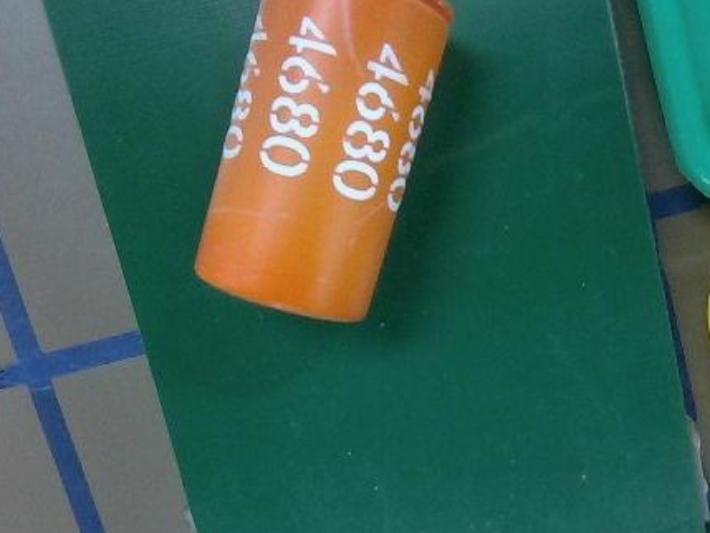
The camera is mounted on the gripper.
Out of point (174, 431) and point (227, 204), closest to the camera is point (227, 204).
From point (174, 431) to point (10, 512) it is one hundred thirty-four millimetres.
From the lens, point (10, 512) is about three hundred seventeen millimetres away.
